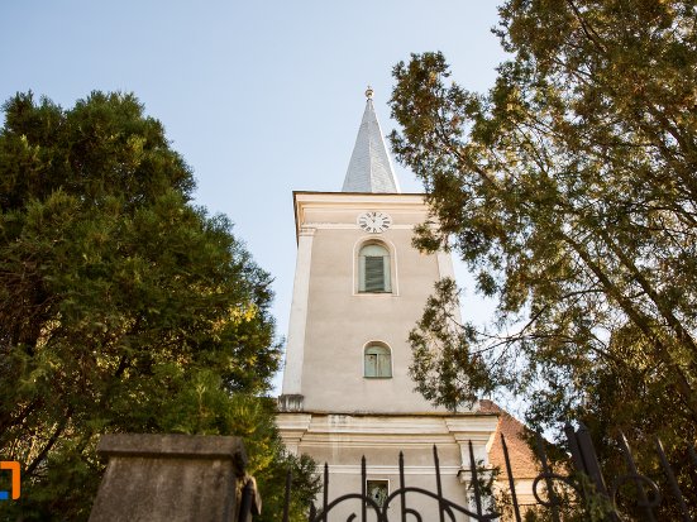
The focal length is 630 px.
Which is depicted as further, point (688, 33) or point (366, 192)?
point (366, 192)

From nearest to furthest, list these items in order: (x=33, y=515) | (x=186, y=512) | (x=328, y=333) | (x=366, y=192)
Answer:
(x=186, y=512) < (x=33, y=515) < (x=328, y=333) < (x=366, y=192)

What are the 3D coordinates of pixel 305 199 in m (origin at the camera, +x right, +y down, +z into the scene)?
(-1.44, -2.08, 21.33)

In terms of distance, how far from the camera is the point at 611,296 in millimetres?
7555

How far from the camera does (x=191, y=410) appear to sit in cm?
707

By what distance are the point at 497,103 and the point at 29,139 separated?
714 cm

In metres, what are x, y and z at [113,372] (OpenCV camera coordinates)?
(-3.11, 1.47, 8.44)

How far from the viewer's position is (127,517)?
333cm

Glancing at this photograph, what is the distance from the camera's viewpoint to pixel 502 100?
8.95 m

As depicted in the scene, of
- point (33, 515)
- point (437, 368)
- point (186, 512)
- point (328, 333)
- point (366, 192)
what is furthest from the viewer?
point (366, 192)

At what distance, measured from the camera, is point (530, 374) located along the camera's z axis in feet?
28.8

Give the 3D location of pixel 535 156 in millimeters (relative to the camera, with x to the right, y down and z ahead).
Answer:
(2664, -1494, 8956)

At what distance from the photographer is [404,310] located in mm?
18206

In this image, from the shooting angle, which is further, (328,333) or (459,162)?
(328,333)

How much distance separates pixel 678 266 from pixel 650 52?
2622 millimetres

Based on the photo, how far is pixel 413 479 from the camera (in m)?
14.1

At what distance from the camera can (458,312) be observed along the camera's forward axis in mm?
17380

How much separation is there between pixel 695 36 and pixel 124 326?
8.01 m

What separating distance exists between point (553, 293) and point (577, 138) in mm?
2056

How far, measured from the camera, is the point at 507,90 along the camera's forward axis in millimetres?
9104

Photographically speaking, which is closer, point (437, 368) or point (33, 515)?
point (33, 515)

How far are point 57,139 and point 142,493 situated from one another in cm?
817

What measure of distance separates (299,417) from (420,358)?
5359mm
